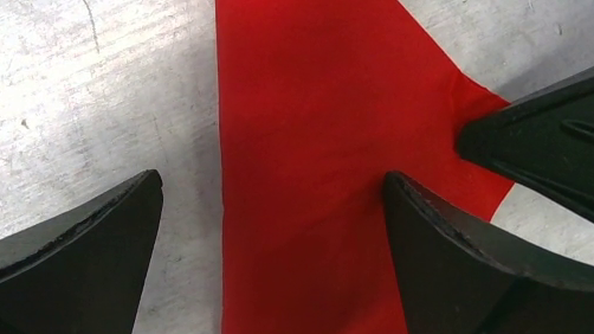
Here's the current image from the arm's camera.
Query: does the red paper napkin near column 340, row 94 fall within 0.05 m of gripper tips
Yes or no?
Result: Yes
